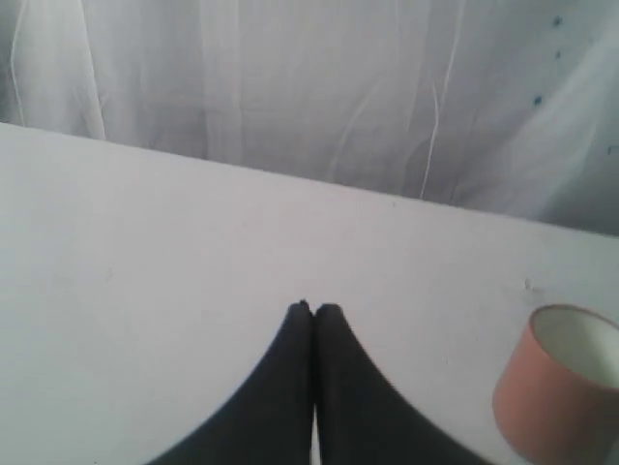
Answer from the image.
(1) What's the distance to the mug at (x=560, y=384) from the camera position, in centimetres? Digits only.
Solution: 31.2
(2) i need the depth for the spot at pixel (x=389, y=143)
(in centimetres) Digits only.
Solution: 76.3
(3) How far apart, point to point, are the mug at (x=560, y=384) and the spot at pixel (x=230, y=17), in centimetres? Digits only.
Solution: 64.2
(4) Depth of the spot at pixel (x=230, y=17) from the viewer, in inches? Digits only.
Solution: 28.6
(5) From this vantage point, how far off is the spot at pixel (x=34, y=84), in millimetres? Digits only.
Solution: 859
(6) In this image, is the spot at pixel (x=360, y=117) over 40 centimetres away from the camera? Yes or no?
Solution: yes
